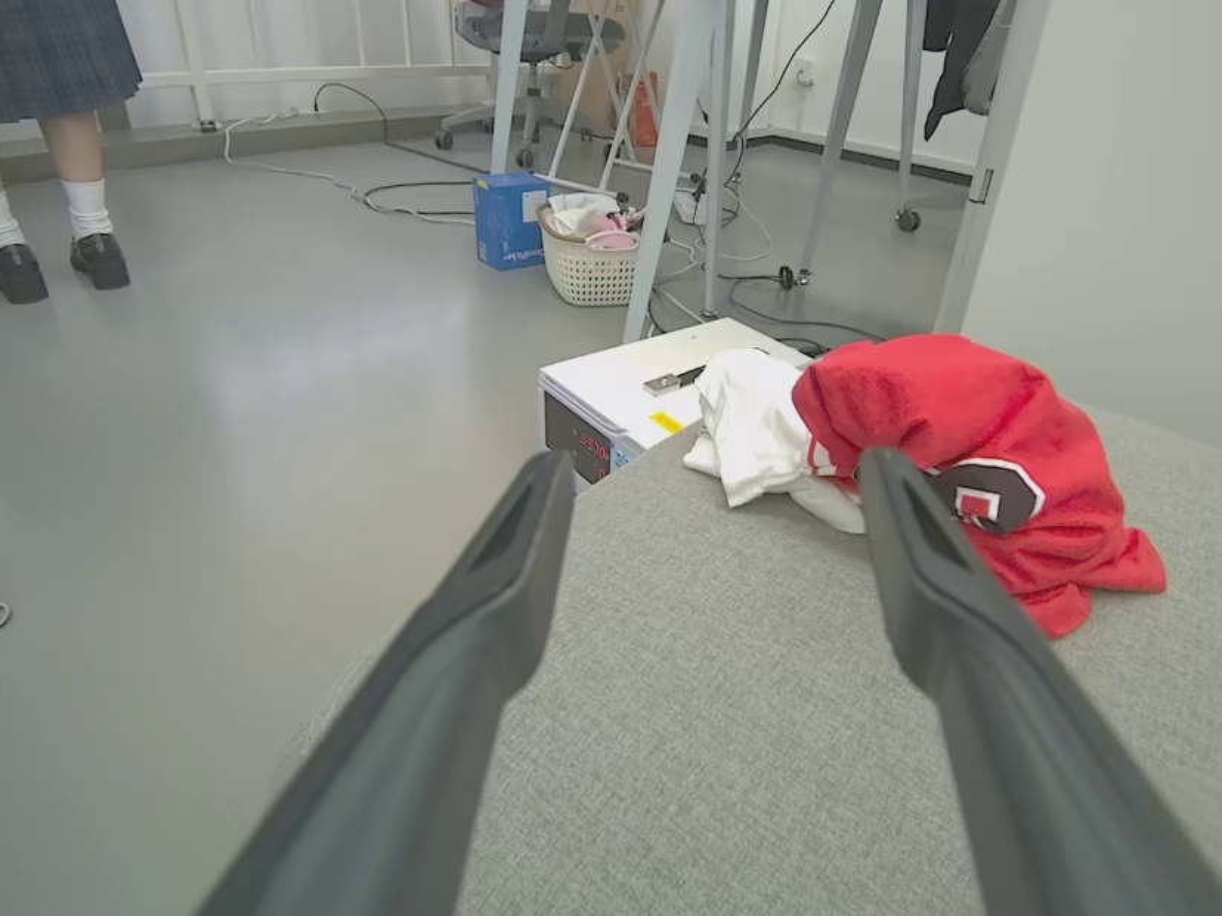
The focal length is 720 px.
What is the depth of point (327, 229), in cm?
200.2
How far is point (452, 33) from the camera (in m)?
2.893
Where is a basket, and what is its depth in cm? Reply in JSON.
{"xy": [591, 274], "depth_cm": 147.9}
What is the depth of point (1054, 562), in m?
0.290
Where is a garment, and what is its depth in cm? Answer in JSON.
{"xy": [927, 395], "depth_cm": 27.9}
